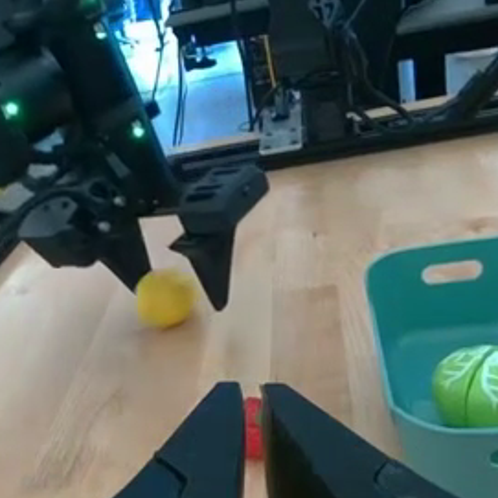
Give me the range from the camera to the yellow lemon. [millimetres] Leave out the unit.
=> 436
Determine whether the yellow lemon is narrower than 30 millimetres. (Y/N)
=> N
i need the depth for the round light-green produce
[millimetres] Leave out the unit.
=> 261
